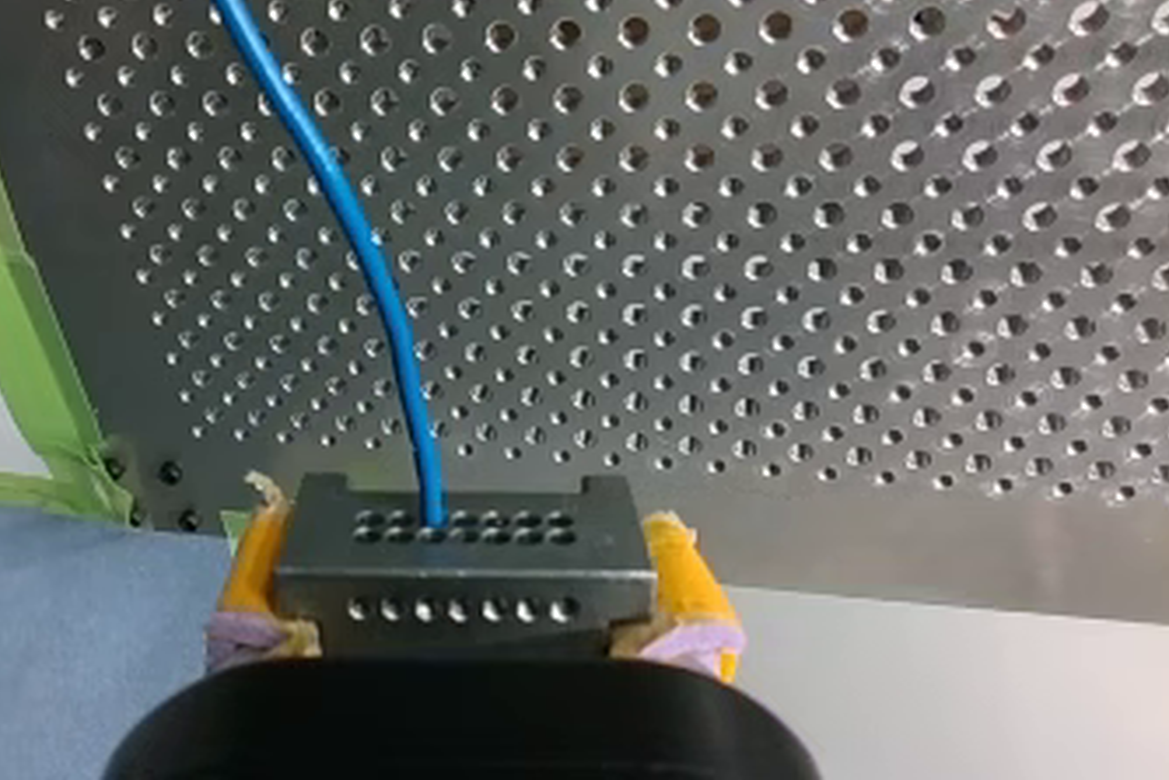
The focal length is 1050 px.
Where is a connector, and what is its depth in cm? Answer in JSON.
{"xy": [460, 547], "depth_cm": 11.6}
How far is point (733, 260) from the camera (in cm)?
35.2
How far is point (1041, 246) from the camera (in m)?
0.325
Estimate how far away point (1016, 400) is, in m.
0.361
